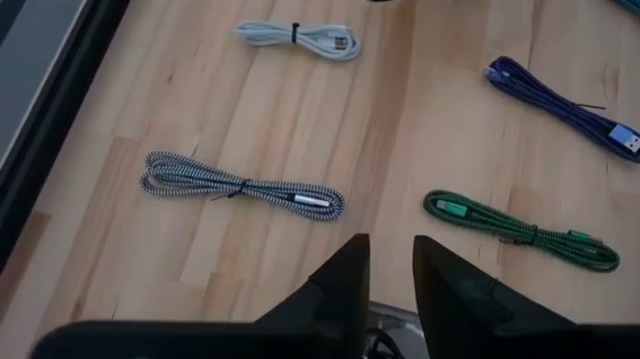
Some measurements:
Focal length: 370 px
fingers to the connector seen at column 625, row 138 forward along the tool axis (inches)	9
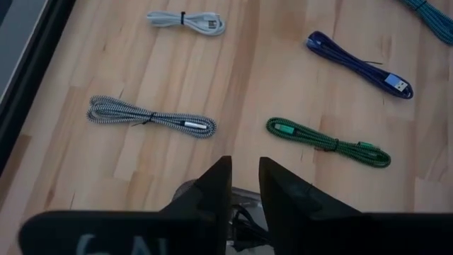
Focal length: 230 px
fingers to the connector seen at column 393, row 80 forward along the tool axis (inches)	9
